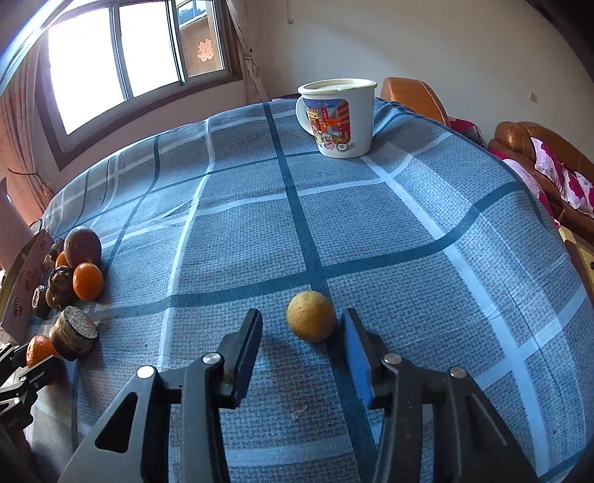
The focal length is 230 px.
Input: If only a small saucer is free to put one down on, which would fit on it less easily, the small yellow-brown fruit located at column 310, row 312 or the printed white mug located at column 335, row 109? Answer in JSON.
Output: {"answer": "the printed white mug"}
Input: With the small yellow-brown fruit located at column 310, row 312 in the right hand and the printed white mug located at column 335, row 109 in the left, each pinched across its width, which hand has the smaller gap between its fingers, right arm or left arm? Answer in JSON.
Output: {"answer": "right arm"}
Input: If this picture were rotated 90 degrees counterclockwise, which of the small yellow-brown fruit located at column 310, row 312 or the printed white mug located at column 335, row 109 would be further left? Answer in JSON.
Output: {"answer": "the printed white mug"}
